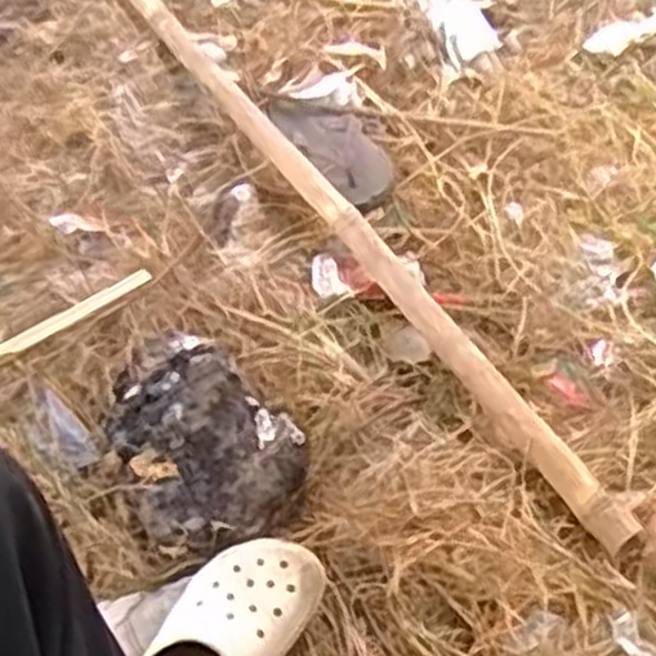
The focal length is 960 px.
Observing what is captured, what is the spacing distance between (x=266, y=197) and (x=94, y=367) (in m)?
0.34

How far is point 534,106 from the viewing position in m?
1.34

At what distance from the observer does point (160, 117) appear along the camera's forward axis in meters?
1.34

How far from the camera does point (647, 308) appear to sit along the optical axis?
1121 millimetres

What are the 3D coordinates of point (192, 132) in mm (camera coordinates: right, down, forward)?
(-187, -270, 1340)

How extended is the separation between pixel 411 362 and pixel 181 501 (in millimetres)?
326

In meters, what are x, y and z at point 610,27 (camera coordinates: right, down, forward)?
(0.423, -0.449, 1.446)

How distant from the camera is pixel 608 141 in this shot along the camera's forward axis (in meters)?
1.30

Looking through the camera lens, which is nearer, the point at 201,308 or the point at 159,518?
the point at 159,518

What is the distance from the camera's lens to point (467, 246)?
1.18 m

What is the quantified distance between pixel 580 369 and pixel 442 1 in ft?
2.31

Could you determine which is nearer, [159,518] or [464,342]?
[159,518]

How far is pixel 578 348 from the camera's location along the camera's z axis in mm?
1090

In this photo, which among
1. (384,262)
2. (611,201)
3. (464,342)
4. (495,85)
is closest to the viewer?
(464,342)

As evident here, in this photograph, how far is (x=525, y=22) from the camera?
4.832 feet

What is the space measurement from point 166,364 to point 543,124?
649 mm

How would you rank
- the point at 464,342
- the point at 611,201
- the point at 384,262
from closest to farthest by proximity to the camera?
the point at 464,342 < the point at 384,262 < the point at 611,201

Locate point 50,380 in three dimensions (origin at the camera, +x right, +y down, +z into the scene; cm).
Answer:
(-29.7, 5.7, 103.7)

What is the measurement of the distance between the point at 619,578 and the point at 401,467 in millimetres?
232

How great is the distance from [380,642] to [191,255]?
53.7cm

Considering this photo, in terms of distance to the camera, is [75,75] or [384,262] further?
[75,75]

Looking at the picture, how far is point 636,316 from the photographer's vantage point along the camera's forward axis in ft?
3.66

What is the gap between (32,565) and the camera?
0.47 meters
